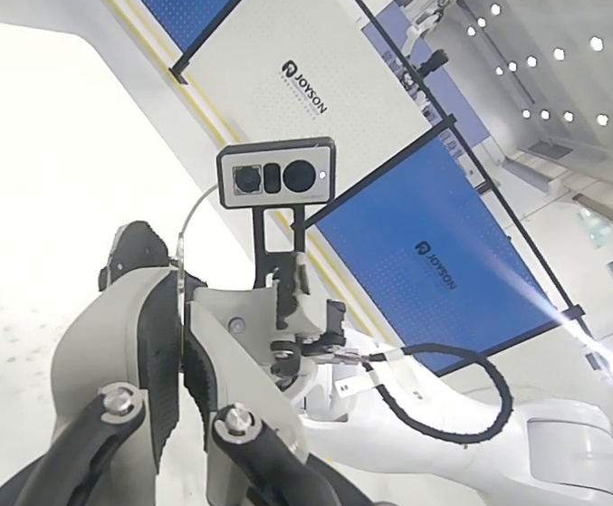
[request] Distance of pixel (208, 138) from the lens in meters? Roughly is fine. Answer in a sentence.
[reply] That's 3.1 m.
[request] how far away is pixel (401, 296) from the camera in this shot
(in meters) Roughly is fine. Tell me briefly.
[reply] Depth: 3.6 m.
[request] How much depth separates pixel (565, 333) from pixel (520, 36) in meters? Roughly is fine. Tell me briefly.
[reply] Around 2.6 m, I think.
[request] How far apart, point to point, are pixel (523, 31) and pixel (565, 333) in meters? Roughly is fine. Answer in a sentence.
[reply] That's roughly 4.2 m.
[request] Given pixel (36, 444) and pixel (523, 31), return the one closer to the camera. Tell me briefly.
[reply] Closer: pixel (36, 444)
